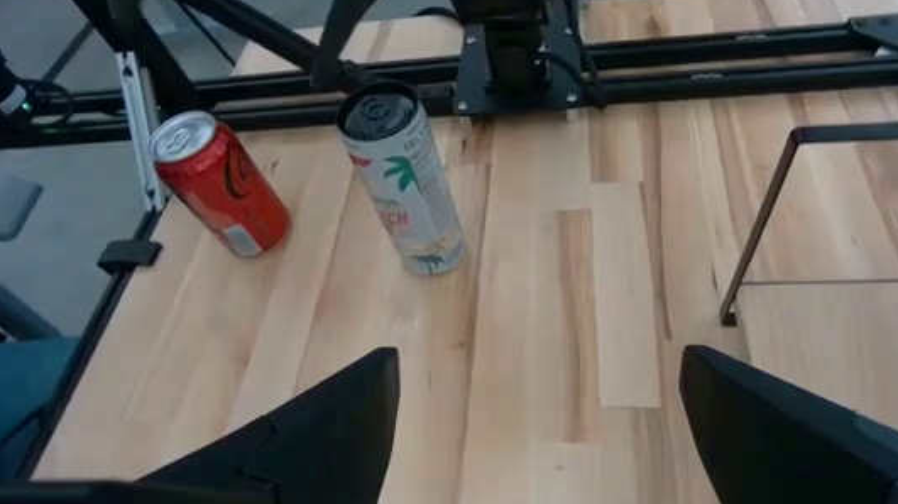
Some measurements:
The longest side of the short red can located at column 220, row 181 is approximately 5.2 in.
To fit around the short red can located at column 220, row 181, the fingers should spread 2.5 in.
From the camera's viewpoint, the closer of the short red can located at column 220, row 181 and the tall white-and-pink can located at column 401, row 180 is the tall white-and-pink can.
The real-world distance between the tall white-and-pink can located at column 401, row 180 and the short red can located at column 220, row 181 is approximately 6.8 in.
